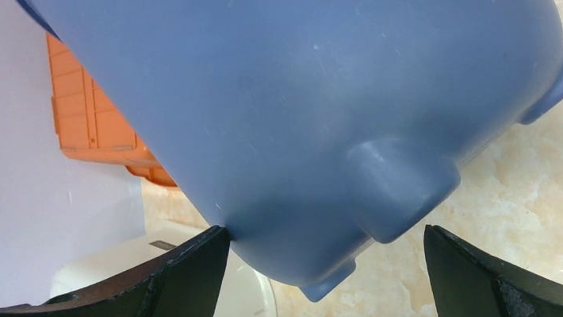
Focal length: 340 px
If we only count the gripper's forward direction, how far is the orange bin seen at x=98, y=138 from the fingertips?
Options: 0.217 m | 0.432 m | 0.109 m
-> 0.217 m
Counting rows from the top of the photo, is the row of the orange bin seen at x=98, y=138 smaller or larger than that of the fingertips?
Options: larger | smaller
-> smaller
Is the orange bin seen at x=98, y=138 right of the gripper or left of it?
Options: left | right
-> left
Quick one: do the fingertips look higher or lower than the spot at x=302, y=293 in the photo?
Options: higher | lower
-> higher
